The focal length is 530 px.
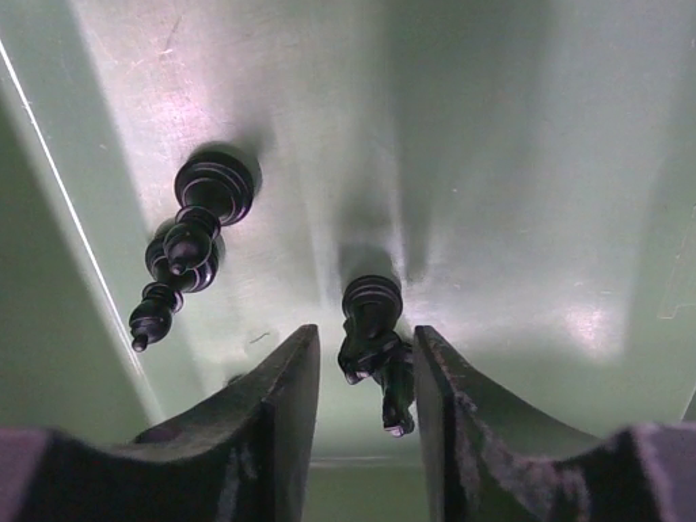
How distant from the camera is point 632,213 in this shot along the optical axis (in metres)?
0.14

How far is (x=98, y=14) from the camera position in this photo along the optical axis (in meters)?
0.12

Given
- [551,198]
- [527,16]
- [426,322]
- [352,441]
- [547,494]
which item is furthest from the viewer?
[352,441]

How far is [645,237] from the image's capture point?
0.14 metres

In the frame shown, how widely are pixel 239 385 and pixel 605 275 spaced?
0.11 meters

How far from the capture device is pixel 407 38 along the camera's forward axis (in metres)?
0.12

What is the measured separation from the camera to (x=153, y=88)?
12.7 cm

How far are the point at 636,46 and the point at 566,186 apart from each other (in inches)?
1.40

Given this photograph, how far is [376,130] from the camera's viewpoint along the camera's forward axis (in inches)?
5.11

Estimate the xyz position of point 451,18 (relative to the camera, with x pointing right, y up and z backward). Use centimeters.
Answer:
(2.2, 5.3, -11.5)

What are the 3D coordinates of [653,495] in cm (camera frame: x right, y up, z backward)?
(1.9, -1.5, -3.2)

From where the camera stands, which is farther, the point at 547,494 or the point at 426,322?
the point at 426,322

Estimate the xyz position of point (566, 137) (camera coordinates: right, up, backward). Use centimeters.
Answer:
(5.3, 3.0, -12.8)

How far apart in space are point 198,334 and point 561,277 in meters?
0.11

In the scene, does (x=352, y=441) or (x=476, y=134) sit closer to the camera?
(x=476, y=134)

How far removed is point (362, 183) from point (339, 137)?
0.045 feet

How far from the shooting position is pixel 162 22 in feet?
0.39

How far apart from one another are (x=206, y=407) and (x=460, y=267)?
0.281ft

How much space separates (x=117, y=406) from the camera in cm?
17.2

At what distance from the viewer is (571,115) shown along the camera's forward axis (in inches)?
4.91

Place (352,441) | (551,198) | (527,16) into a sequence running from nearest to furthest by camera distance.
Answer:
1. (527,16)
2. (551,198)
3. (352,441)

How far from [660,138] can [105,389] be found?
170 mm

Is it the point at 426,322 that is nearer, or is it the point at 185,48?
the point at 185,48
